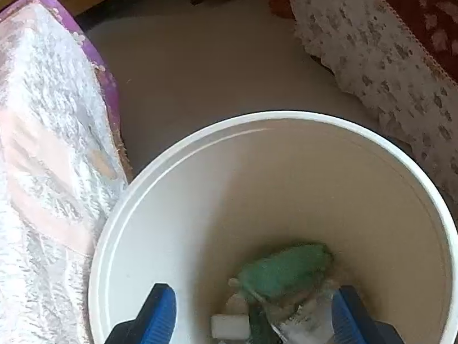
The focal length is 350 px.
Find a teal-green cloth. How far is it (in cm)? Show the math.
Position in the image: (295, 268)
Endpoints: (243, 289), (331, 255)
Size in the image = √((331 − 243)² + (289 − 255)²) = 94 px
Physical size ≈ 11.6 cm
Depth = focal length × physical size / size in the image = 350 × 11.6 / 94 = 43.2 cm
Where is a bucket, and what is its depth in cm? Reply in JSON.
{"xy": [245, 187], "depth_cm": 34.3}
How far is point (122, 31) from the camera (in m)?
1.266
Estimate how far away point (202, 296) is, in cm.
40.6
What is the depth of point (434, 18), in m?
0.346
